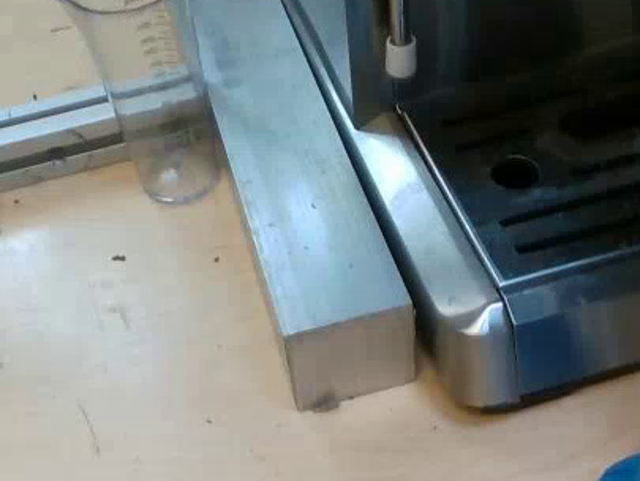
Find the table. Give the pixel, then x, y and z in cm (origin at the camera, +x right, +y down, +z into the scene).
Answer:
(136,427), at (-7.6, 7.8, 39.1)

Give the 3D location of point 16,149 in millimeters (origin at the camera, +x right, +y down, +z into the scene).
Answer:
(-154, -46, 488)

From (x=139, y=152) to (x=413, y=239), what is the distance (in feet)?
0.51

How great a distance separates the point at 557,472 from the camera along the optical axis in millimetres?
360

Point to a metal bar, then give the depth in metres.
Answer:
[302, 222], 0.394 metres

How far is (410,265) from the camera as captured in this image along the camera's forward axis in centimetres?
37.5

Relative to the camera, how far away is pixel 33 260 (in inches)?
18.28

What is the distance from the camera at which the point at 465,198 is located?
388 millimetres

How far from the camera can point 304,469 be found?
0.37 m

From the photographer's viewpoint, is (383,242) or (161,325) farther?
(161,325)

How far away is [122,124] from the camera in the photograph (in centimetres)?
45.2

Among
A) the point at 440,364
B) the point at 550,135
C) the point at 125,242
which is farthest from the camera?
the point at 125,242

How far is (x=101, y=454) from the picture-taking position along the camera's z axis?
0.38 m

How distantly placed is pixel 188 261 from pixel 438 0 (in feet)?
0.53

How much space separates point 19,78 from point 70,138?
0.313 feet

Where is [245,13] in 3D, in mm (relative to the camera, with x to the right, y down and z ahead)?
(-38, -115, 499)

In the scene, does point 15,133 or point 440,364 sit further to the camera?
point 15,133

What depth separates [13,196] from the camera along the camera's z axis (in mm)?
497

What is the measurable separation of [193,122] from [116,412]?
0.14 m
